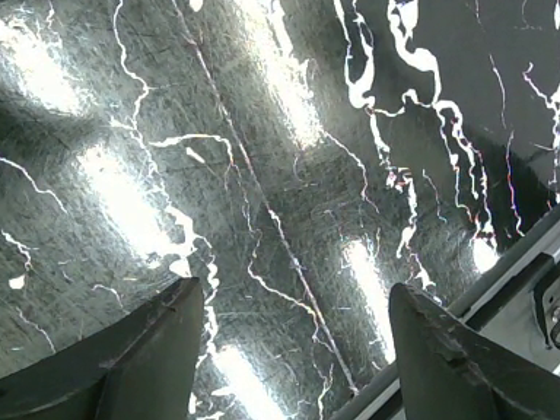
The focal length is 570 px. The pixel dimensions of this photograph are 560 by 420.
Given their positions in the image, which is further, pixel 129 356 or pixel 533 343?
pixel 533 343

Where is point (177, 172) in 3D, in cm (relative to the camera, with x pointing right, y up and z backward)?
(-4.6, 1.7, -25.8)

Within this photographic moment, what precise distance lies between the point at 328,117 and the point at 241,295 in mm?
103

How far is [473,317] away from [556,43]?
0.205 m

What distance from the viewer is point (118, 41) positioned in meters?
0.229

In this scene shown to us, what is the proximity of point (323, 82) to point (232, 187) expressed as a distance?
0.070m

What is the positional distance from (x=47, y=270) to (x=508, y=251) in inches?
12.72

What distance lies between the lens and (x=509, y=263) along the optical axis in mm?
428

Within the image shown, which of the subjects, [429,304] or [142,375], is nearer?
[142,375]

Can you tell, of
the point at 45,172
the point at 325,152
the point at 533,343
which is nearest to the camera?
the point at 45,172

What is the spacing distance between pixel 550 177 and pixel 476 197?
87mm

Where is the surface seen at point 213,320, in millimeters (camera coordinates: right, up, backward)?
(-34, -56, -290)

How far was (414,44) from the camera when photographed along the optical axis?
0.313 meters

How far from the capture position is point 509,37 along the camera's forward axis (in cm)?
35.4

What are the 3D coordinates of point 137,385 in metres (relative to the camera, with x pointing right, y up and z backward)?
(-0.023, -0.029, -0.093)

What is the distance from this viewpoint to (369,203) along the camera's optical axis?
0.327 metres

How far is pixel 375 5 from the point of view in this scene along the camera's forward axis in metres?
0.292

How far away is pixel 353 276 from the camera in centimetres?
33.6

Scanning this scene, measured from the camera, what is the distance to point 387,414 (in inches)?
15.48

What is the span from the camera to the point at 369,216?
1.082 feet

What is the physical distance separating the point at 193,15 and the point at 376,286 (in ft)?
0.636

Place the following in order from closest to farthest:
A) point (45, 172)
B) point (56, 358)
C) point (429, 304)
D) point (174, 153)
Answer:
point (56, 358)
point (429, 304)
point (45, 172)
point (174, 153)

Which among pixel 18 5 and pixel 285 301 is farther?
pixel 285 301
